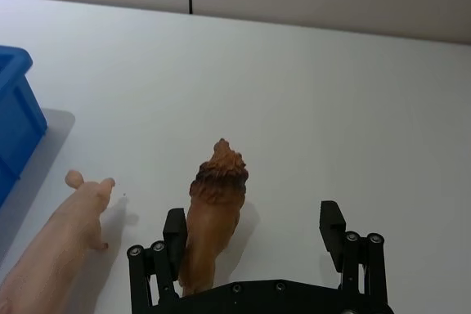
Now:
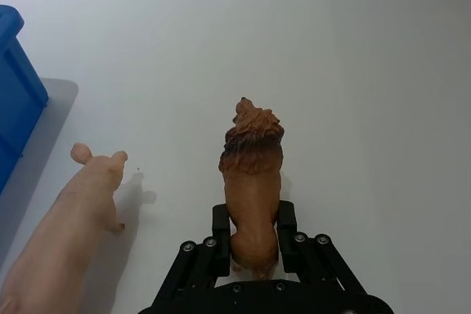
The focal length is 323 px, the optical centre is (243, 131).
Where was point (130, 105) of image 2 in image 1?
[121, 135]
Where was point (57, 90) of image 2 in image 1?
[55, 119]
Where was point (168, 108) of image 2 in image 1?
[155, 140]
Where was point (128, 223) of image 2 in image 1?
[111, 243]
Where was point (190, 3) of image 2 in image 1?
[181, 44]
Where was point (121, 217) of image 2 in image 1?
[105, 237]
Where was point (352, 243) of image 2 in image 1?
[310, 267]
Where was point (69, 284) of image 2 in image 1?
[55, 293]
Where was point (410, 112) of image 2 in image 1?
[371, 150]
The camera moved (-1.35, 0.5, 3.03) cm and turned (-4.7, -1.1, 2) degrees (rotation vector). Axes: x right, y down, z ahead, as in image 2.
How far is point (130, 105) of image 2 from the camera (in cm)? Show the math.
In image 1: (121, 135)
Lens distortion: small
With the camera's turn undone = (121, 135) rotated by (4.7, 1.1, -2) degrees = (128, 113)
Shift in y = 113 − 105 = 8 px, too small to triangulate
Estimated depth ≈ 25.8 cm
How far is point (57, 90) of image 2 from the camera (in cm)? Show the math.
In image 1: (55, 119)
Lens distortion: small
With the camera's turn undone = (55, 119) rotated by (4.7, 1.1, -2) degrees = (61, 99)
Shift in y = 99 − 90 = 9 px, too small to triangulate
Estimated depth ≈ 26.5 cm
